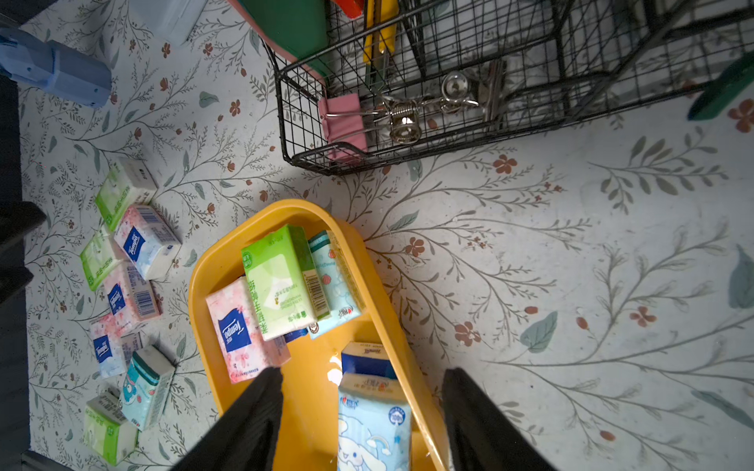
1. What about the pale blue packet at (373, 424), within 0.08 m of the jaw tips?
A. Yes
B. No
B
